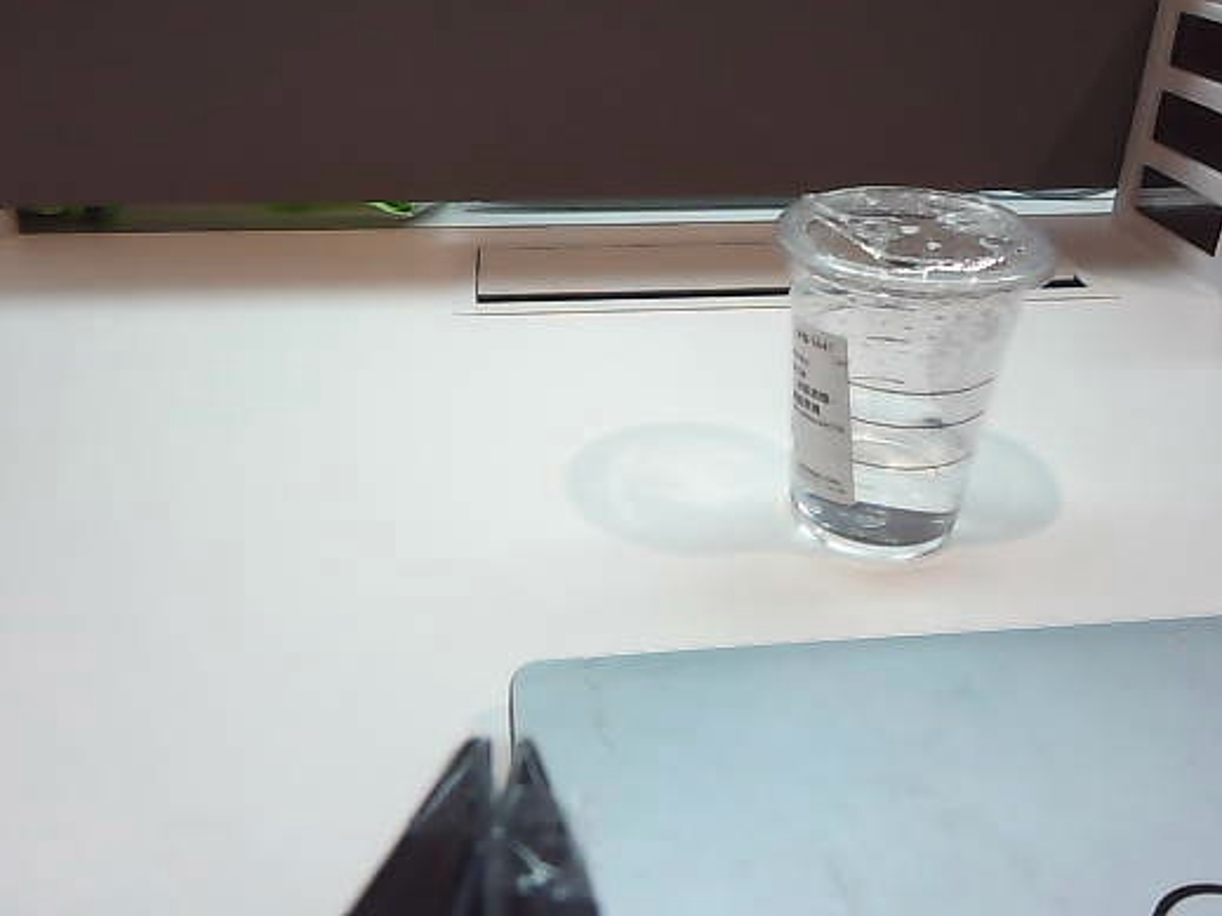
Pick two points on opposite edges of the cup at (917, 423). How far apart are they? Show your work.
Actual size ~ 13.8 cm
Opposite edges: (917, 189), (917, 554)
Apparent size = 554 - 189 = 365 px
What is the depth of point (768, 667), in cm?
32.2
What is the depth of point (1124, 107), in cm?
74.2
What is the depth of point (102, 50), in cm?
66.9
